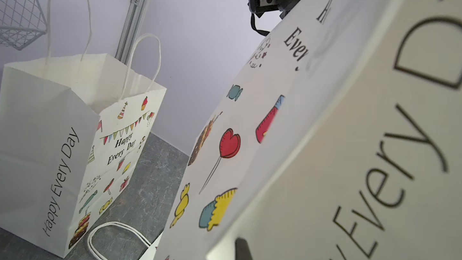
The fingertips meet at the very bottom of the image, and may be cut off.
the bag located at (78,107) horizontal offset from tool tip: Left 19.6 centimetres.
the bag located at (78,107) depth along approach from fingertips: 20.7 centimetres.
